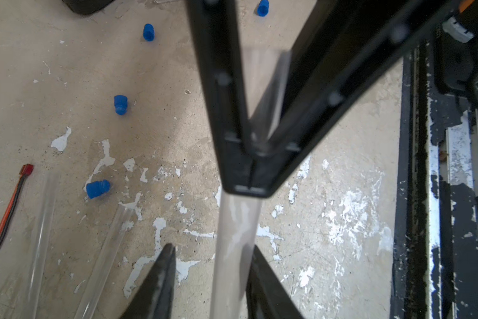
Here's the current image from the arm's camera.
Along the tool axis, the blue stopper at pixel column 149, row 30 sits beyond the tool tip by 27.4 centimeters.
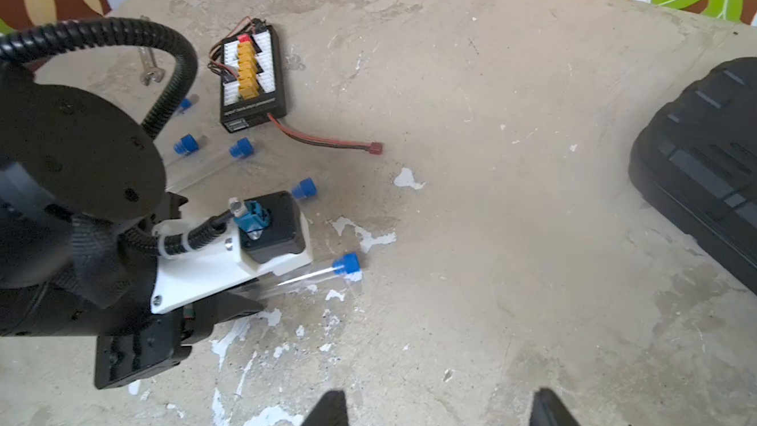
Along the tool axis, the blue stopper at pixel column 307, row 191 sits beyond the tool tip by 26.7 centimeters.
